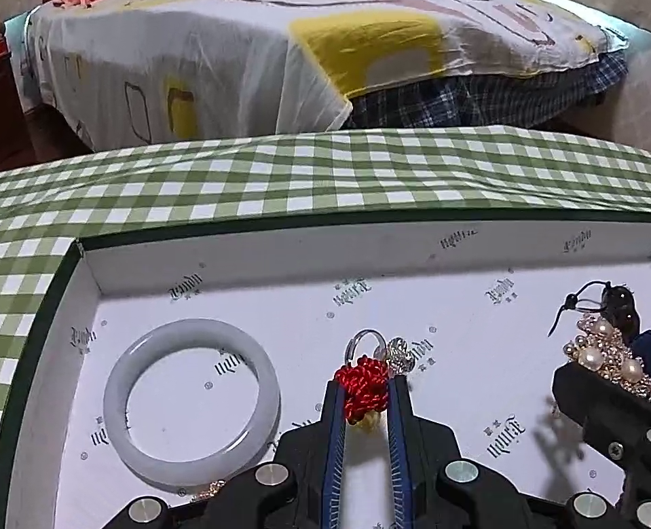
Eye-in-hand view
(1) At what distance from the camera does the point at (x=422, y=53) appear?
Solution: 17.3 inches.
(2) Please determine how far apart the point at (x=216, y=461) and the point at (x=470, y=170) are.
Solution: 10.5 inches.
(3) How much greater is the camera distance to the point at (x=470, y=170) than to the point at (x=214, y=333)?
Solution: 5.4 inches.
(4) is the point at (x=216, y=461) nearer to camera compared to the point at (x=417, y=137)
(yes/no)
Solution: Yes.
